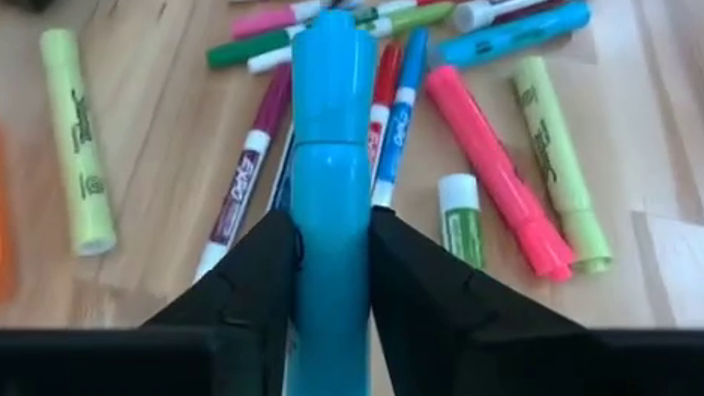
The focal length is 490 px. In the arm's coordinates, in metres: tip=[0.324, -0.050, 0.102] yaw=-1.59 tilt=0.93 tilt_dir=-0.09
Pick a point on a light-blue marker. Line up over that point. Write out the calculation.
Light-blue marker: at (332, 144)
Spot straight below the gripper: (331, 233)
Error right in the image ~ -0.003 m
Error up in the image ~ 0.010 m
Image right, in the arm's axes = (cos(yaw), sin(yaw)) = (cos(-1.59), sin(-1.59)) = (-0.019, -1.000)
Image up, in the arm's axes = (-sin(yaw), cos(yaw)) = (1.000, -0.019)
Move = error right * image right + error up * image up = -0.003 * (-0.019, -1.000) + 0.010 * (1.000, -0.019) = (0.010, 0.003) m
Goal = tip + move = (0.324, -0.050) + (0.010, 0.003) = (0.334, -0.047) m
Length of the move = sqrt(0.010**2 + 0.003**2) = 0.010 m
Lined up already (within 0.02 m)? 0.010 < 0.02, so yes
